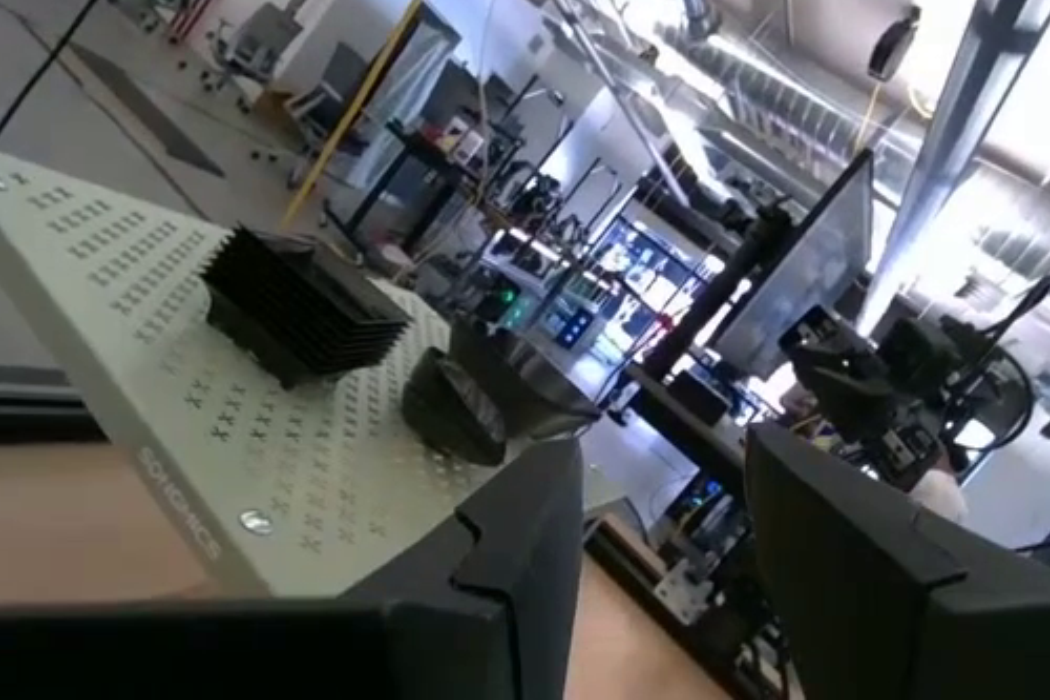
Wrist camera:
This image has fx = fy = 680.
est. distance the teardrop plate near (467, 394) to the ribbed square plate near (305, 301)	103 mm.
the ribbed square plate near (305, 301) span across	71 mm.
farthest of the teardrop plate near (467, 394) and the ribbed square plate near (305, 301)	The teardrop plate.
